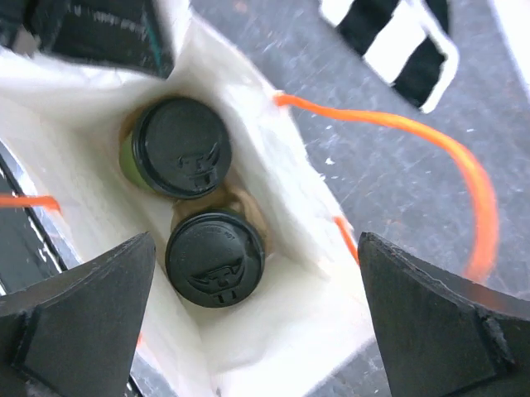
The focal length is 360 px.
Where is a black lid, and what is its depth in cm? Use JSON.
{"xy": [214, 260], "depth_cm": 31.5}
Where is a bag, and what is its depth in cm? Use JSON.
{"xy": [260, 346], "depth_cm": 24.5}
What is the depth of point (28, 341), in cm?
6.8
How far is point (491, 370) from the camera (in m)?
0.064
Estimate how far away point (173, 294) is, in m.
0.313
